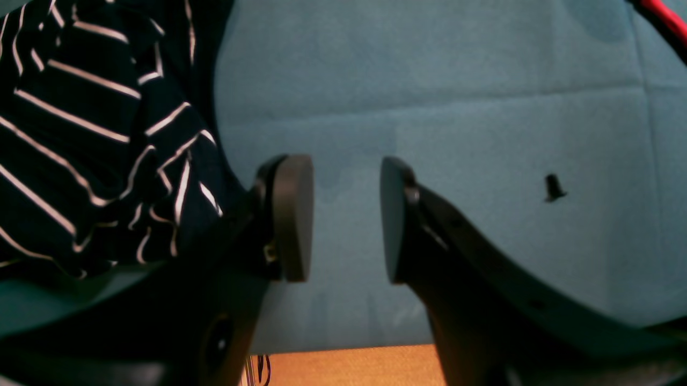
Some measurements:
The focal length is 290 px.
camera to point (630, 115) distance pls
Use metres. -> I'd estimate 0.209 metres.
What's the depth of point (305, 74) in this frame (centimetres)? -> 21.0 centimetres from the camera.
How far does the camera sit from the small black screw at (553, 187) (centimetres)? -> I'd estimate 20.8 centimetres.
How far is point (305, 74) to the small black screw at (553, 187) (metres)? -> Best guess: 0.194 metres.
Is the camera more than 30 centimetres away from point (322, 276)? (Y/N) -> N
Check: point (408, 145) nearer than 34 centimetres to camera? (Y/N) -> Y
